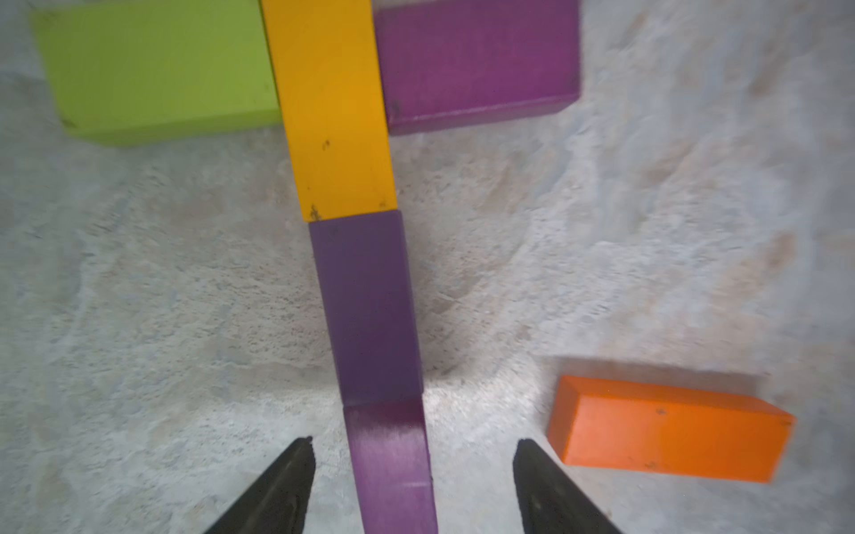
To center on the crossbar purple block at 477,60, the arm must translate right.
To center on the lime block at 157,69, the arm must translate left.
To center on the dark violet block at 365,305, the arm must translate left.
To center on the amber block at 333,106, the arm must translate left.
Counting only the direction the gripper points, the lime block at 157,69 is ahead of the jaw tips by 1.4 in.
The crossbar purple block at 477,60 is at a depth of 3.3 in.
